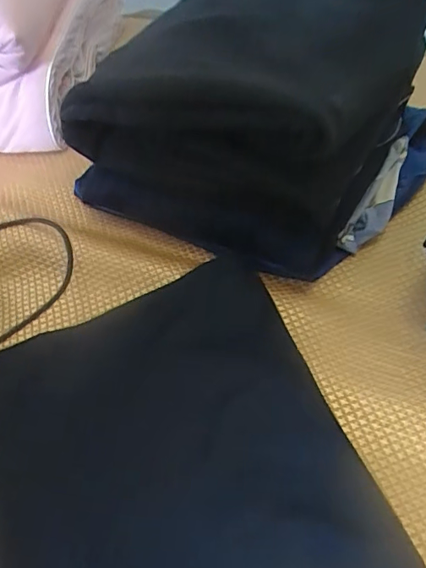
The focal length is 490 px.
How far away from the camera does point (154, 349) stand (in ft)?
1.39

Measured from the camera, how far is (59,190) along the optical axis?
1.787 feet

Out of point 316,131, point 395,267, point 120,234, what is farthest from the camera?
point 120,234

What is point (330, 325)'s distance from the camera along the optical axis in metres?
0.42

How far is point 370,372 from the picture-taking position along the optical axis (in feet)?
1.28

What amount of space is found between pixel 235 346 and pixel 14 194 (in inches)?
12.08

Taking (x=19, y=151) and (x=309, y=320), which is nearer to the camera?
(x=309, y=320)

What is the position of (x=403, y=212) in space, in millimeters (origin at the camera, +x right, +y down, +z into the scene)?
(190, -71, 491)

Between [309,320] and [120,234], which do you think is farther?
[120,234]

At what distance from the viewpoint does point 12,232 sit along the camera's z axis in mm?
489

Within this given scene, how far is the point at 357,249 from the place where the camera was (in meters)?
0.46

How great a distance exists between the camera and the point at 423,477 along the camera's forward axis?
13.39 inches

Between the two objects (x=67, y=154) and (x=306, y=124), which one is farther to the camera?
(x=67, y=154)

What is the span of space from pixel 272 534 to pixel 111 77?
1.221 ft

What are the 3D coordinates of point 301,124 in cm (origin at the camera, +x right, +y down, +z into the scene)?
(6.0, -10.8, 33.4)

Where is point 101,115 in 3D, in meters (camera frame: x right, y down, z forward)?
(-0.095, -0.144, 0.424)

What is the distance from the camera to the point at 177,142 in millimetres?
402

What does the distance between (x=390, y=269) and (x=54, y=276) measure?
31.5cm

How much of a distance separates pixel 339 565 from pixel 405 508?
0.06 meters

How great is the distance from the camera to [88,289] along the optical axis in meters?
0.46

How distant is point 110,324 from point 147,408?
85mm

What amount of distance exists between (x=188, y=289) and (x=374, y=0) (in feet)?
0.97

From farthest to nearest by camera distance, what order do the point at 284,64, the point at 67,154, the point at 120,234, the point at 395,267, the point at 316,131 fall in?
the point at 67,154 → the point at 120,234 → the point at 395,267 → the point at 284,64 → the point at 316,131
